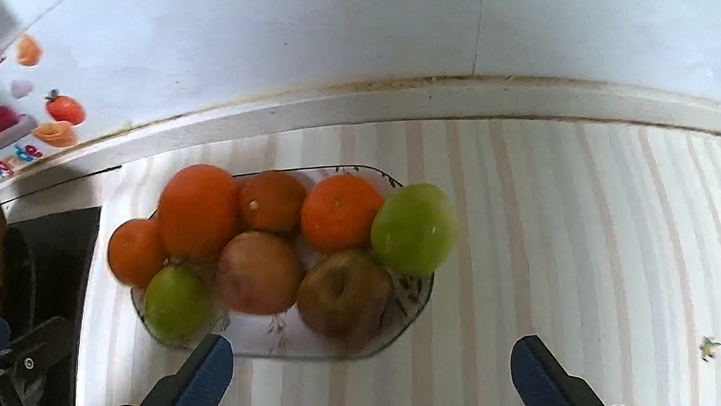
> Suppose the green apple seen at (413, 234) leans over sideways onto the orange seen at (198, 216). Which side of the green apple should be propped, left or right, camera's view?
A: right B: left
B
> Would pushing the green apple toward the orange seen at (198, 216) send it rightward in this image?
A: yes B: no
B
